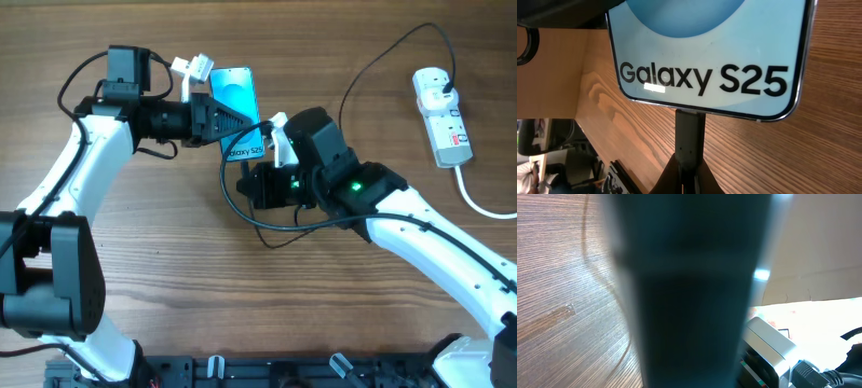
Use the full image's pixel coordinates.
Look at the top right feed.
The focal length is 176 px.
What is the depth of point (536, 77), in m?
0.604
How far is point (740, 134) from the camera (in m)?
0.239
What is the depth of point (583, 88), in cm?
67.2
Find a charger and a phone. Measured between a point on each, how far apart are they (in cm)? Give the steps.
Charger: pixel (689, 132), depth ≈ 7.4 cm
Phone: pixel (705, 54), depth ≈ 5.6 cm
Offset in the image plane ≈ 2.9 cm
Depth offset = 7.4 − 5.6 = 1.8 cm
Straight-line distance = √(offset in the image plane² + depth offset²) = √(2.9² + 1.8²) = 3.4 cm
